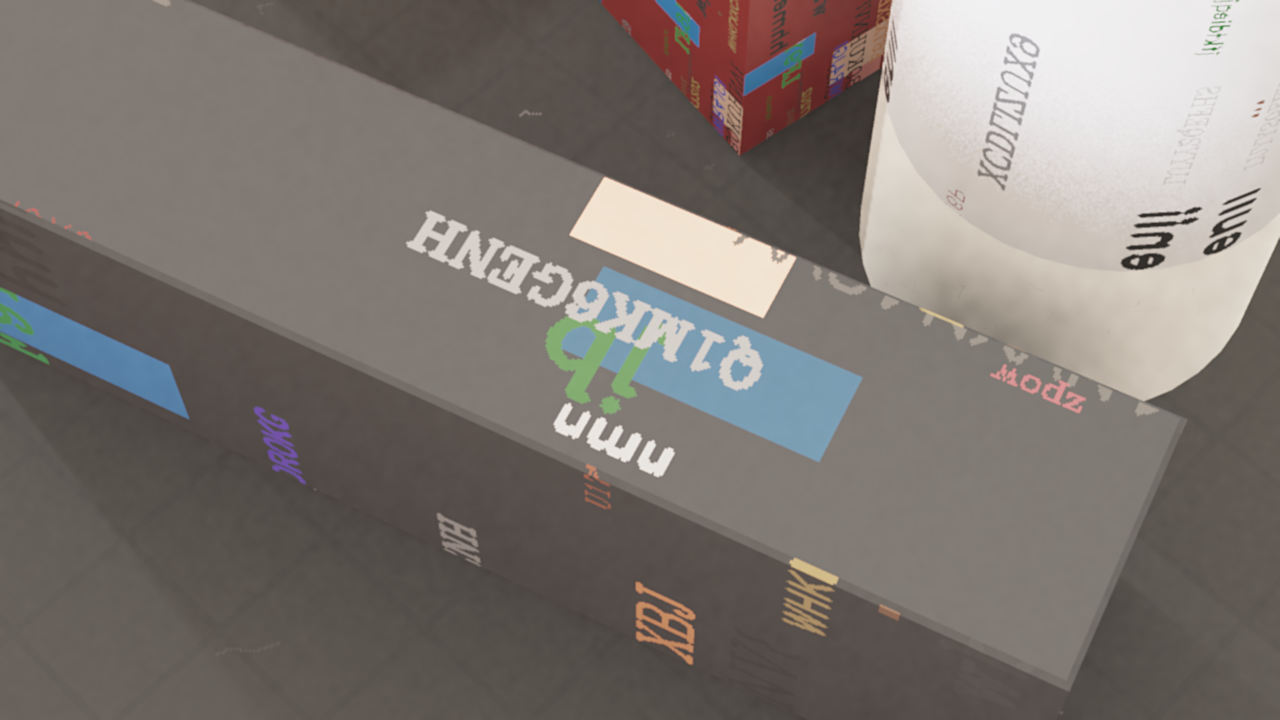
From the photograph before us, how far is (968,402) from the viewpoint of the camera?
0.916 feet

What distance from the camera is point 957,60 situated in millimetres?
278

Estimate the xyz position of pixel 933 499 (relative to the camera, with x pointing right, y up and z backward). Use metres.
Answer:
(0.035, -0.017, -0.273)

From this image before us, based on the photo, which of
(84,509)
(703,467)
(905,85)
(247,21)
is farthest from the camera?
(247,21)

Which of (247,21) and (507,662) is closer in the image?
(507,662)

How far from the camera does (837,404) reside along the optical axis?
279 mm

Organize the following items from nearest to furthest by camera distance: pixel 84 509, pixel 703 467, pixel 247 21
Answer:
1. pixel 703 467
2. pixel 84 509
3. pixel 247 21

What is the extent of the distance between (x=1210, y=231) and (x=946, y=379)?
0.041 meters

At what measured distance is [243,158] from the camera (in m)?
0.297

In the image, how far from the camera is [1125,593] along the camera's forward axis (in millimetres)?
319

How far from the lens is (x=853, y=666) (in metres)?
0.286

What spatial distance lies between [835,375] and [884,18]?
0.088 meters

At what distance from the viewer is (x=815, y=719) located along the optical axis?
0.307 meters

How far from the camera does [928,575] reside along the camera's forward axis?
268 millimetres

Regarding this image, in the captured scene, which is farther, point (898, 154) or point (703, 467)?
point (898, 154)

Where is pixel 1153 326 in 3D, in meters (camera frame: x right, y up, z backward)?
(0.070, 0.005, -0.312)

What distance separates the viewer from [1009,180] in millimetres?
288

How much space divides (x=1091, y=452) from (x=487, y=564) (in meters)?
0.089

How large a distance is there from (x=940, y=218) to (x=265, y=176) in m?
0.090

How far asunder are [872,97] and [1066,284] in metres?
0.069

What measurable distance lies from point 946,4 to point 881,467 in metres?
0.056

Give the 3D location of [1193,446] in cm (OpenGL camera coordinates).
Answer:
(8.0, -1.3, -33.0)
